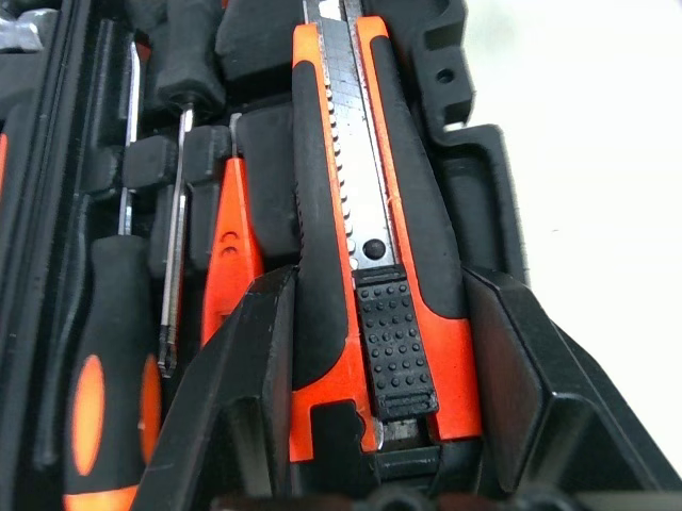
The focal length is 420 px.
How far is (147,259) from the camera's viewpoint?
13.1 cm

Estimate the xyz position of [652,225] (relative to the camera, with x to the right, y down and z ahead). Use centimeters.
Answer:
(8.5, -0.9, 11.3)

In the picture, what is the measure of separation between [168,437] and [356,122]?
0.093m

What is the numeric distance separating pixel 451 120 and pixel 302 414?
0.265 feet

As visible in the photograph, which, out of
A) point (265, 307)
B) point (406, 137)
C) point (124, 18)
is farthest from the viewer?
point (124, 18)

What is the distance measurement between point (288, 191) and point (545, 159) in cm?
7.7

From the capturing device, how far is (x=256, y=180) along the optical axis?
123mm

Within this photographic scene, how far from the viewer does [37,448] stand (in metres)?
0.115

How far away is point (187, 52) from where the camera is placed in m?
0.147

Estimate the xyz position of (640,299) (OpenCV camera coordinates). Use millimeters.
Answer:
(78, 11, 108)

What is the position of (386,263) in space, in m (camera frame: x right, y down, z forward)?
(0.011, 0.002, 0.104)

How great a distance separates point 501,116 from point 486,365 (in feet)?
0.278

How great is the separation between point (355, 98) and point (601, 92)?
77mm

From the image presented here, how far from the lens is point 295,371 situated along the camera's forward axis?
0.300 ft

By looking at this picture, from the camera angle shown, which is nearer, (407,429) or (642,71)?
(407,429)

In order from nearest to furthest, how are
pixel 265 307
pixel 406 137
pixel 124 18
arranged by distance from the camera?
pixel 265 307 < pixel 406 137 < pixel 124 18

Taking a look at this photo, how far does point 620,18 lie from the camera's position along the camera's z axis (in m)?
0.135

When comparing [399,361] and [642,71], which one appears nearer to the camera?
[399,361]

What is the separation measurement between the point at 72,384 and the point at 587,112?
0.171 meters

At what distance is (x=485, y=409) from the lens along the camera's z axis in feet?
0.272

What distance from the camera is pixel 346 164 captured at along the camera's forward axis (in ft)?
0.378

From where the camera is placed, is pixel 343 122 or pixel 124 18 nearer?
pixel 343 122

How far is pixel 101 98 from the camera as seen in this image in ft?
0.513
